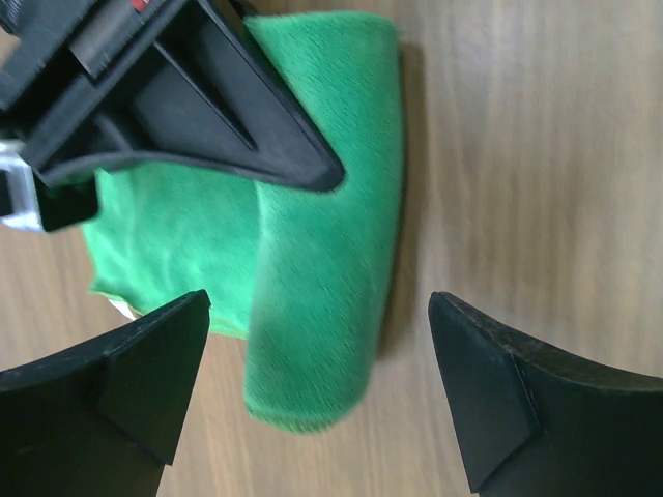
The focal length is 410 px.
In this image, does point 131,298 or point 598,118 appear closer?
point 598,118

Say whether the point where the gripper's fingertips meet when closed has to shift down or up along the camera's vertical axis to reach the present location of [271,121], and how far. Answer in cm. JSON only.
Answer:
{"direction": "up", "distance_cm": 6.5}

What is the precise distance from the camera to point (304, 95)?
0.145 metres

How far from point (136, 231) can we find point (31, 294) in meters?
0.227

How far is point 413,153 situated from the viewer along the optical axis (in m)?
0.172

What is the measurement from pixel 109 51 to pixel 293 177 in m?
0.075

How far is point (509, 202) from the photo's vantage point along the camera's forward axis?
0.157m

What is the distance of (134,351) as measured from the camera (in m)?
0.095

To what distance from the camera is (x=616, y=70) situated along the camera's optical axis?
0.429 ft

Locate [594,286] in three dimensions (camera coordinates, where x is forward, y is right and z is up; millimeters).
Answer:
(148, 96, -12)

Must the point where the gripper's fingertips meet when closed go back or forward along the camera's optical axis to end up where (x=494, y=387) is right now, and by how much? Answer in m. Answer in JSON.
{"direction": "back", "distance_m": 0.057}

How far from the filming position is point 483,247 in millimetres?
166

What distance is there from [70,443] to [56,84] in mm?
136

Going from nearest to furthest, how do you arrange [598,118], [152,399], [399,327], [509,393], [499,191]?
1. [509,393]
2. [152,399]
3. [598,118]
4. [499,191]
5. [399,327]

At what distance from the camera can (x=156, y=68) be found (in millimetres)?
149

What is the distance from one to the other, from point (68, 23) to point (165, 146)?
0.048m

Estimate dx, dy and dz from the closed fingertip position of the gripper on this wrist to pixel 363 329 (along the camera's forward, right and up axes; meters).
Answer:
(0.009, 0.017, -0.013)

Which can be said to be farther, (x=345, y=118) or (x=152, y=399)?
(x=345, y=118)

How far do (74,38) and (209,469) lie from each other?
0.296 m

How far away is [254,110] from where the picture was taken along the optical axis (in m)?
0.148

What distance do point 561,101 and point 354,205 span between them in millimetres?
81

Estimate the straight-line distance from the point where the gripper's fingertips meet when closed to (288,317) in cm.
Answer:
1.5

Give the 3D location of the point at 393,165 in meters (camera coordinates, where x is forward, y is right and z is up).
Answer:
(0.159, 0.023, 0.035)

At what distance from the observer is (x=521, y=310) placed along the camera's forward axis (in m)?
0.164

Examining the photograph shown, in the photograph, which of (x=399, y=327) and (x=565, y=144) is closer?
(x=565, y=144)

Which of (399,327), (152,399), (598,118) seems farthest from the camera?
(399,327)

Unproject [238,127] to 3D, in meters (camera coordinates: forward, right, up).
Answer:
(0.150, -0.035, 0.047)
